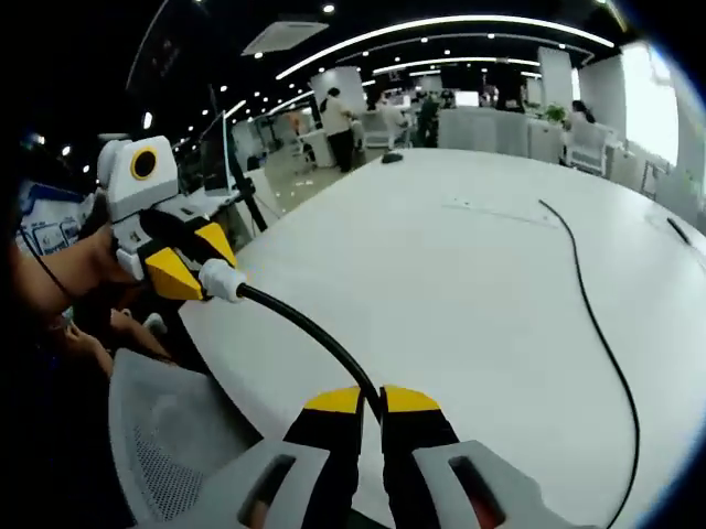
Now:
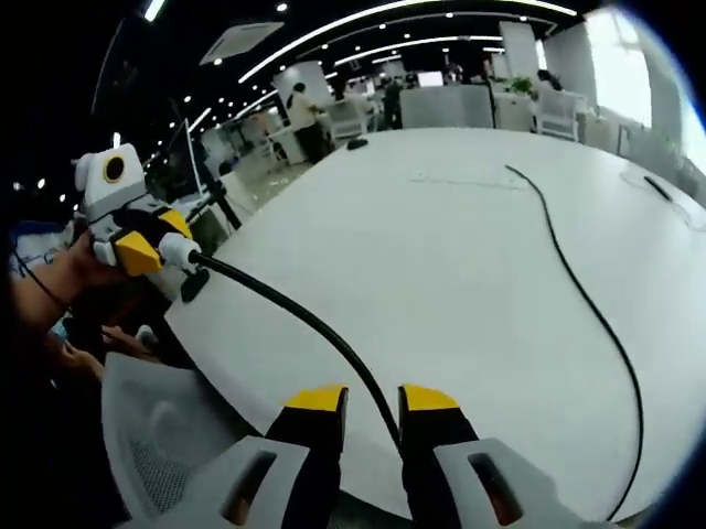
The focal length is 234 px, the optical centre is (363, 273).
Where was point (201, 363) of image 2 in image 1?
[215, 369]
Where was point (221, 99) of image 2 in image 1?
[256, 93]
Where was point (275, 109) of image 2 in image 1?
[309, 110]
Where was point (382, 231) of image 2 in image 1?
[412, 257]
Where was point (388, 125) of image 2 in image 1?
[421, 140]
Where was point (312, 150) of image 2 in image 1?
[342, 156]
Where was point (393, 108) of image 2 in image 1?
[427, 124]
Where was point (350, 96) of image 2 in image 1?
[384, 107]
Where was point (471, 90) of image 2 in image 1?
[507, 116]
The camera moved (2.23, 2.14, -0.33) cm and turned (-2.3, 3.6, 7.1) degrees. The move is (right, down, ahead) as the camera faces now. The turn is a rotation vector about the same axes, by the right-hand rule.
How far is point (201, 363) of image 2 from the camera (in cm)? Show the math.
In image 1: (215, 369)
Lens distortion: too large to triangulate
Depth by eye ~ 30.0 cm
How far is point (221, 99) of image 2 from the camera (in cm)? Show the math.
In image 1: (256, 93)
Lens distortion: too large to triangulate
Depth by eye ~ 362.3 cm
